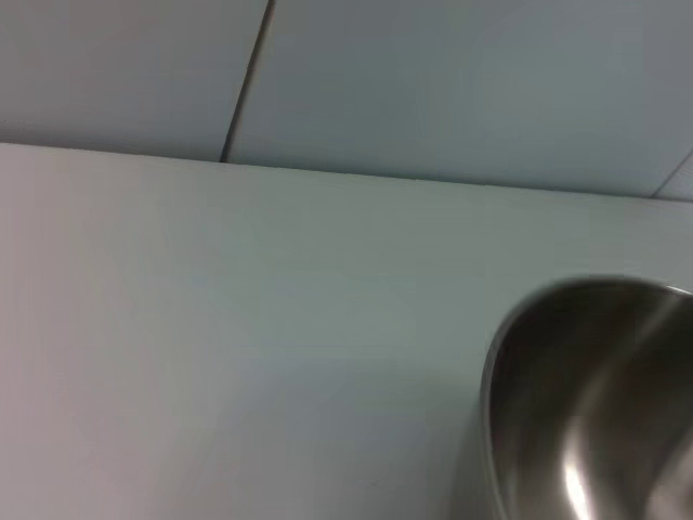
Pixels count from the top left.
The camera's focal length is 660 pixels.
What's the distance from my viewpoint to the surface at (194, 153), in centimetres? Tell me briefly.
Around 38.6 cm.
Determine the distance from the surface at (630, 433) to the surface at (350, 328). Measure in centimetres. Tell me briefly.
Somewhere around 13.5 cm.
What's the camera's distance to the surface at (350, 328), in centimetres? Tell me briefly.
32.8 cm from the camera.
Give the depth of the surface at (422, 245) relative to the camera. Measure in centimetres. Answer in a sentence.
It's 40.5 cm away.
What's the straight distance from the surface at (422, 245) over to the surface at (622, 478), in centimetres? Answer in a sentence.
My estimate is 17.0 cm.
